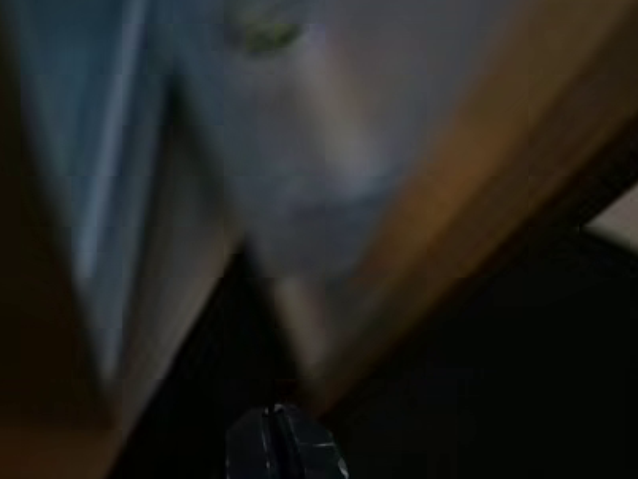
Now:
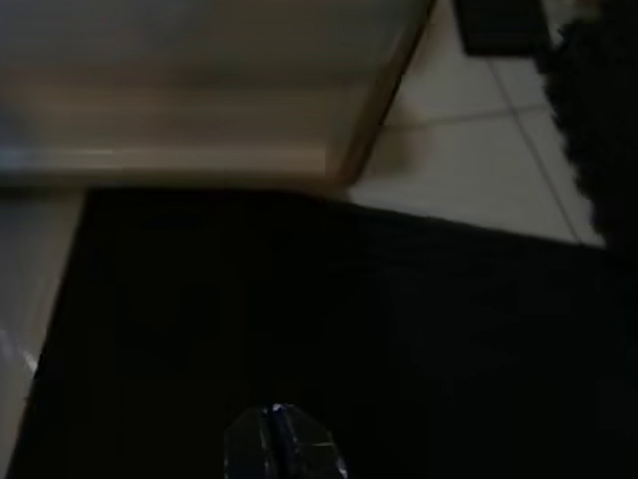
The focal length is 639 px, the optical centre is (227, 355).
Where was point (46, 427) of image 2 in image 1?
[223, 317]
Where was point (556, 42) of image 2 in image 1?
out of view
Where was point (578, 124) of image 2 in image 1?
out of view
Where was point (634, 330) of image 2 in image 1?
out of view
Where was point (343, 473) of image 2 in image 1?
on the gripper
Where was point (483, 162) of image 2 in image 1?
out of view
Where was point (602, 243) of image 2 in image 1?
out of view
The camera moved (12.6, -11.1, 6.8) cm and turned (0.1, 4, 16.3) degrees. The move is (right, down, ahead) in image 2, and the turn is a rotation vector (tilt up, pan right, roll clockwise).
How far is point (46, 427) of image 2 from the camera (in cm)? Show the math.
Match in image 1: (223, 317)
Lens distortion: small
Corrected for the turn = (223, 317) rotated by (-0.1, -4, -16.3) degrees = (168, 327)
Disparity in x = 168 − 46 = 122 px
Pixels from centre = 168 − 227 = -59 px
Depth = (focal length × move right − pixels from centre × move ahead) / disparity = (639 × 12.6 − (-59) × 6.8) / 122 = (8051.4 − (-401.2)) / 122 = 8452.6 / 122 = 69.3 cm
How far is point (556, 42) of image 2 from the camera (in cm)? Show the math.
Match in image 1: out of view, so can't triangulate
Depth by eye ≈ 92.0 cm
